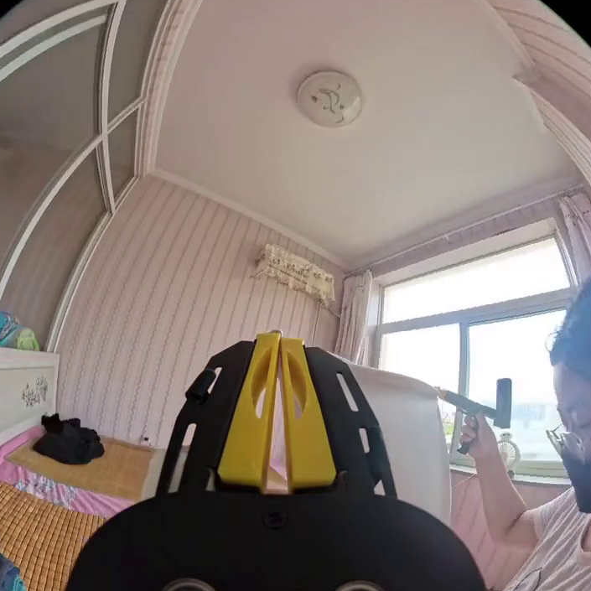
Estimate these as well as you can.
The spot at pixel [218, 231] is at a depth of 8.3 ft.
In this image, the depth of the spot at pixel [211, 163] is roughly 7.0 ft.
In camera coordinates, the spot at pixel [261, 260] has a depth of 8.7 ft.
